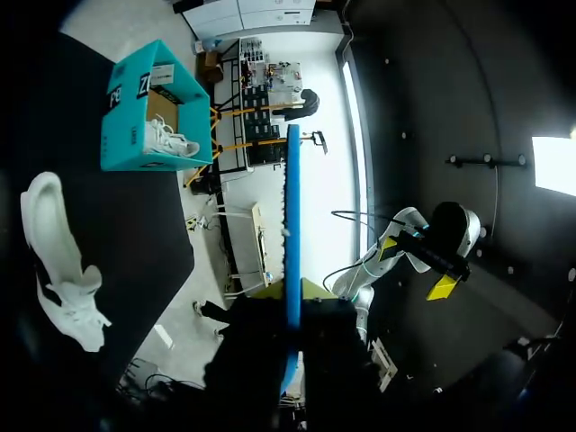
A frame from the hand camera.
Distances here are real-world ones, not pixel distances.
What distance is there between the spot at pixel (271, 121) and the spot at pixel (440, 265)? -> Somewhere around 2.79 m.
Compared with the spot at pixel (271, 121), is the spot at pixel (440, 265) closer to the camera? -> Yes.
Please report the distance between the lens and the spot at pixel (408, 133). -> About 2.64 m.
Can you tell me which is farther away, the spot at pixel (364, 111) or the spot at pixel (197, 317)? -> Farther: the spot at pixel (364, 111)
Find the depth of the spot at pixel (225, 141). -> The camera is 2.89 m from the spot at pixel (225, 141).
How far away from the viewer does the spot at pixel (213, 101) sit? -> It's 2.74 m away.
The spot at pixel (364, 111) to the spot at pixel (408, 133), how far? -> ~0.85 m
